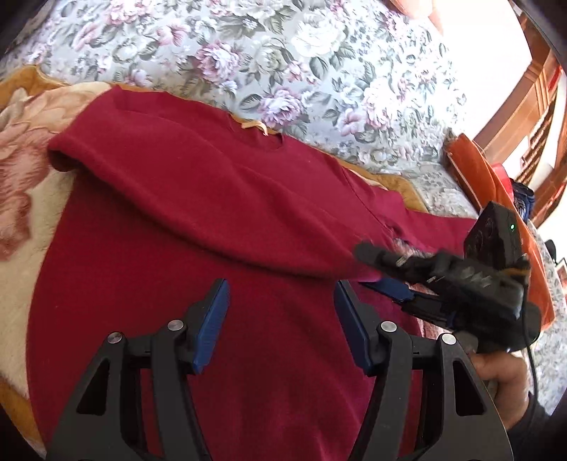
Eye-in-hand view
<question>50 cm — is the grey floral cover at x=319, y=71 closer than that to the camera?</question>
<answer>Yes.</answer>
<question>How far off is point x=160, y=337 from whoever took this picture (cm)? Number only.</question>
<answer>6.6</answer>
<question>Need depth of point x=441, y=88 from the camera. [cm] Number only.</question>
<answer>43.4</answer>
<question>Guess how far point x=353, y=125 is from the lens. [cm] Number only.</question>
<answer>44.0</answer>
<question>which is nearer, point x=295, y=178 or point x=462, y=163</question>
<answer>point x=295, y=178</answer>
